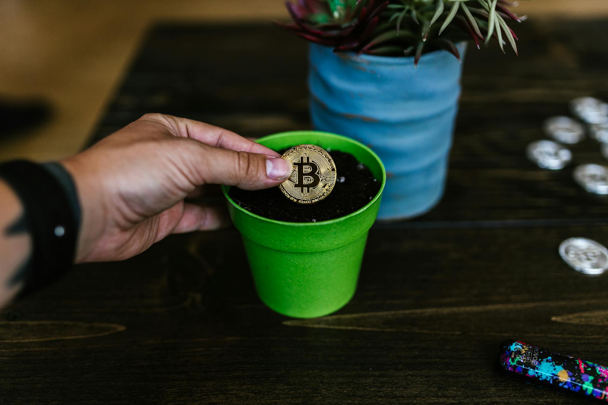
Depth-wise, of the blue ceramic pot at 392,118 and the silver coin at 548,155, the nearer is the blue ceramic pot.
In real life, the silver coin at 548,155 is about four centimetres long.
The gold bitcoin coin at 309,174 is approximately four centimetres in width.
For the green plastic pot at 307,247, the width is twelve centimetres.
The blue ceramic pot at 392,118 is roughly fifteen centimetres across.
